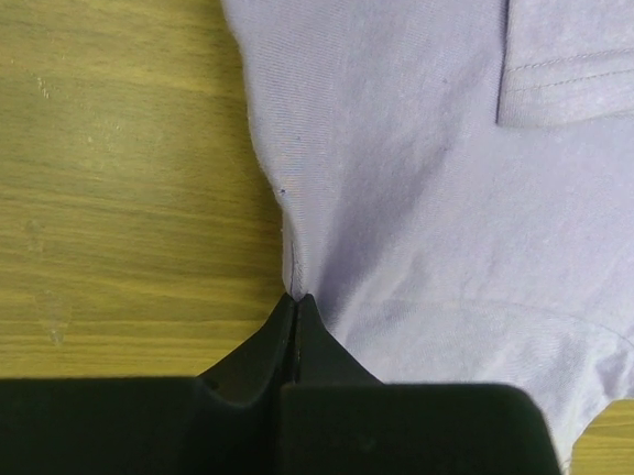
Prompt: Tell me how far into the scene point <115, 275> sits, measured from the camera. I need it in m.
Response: Around 0.150 meters.

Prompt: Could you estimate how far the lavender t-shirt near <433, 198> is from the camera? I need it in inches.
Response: Its depth is about 6.0 inches.

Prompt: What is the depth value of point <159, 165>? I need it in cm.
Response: It's roughly 13.4 centimeters from the lens.

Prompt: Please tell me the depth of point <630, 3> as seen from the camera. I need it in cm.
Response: The camera is 13.2 centimeters from point <630, 3>.

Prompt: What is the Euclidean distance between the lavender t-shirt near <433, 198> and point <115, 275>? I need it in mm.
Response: Looks like 116 millimeters.

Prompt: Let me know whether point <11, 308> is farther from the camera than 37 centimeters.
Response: no

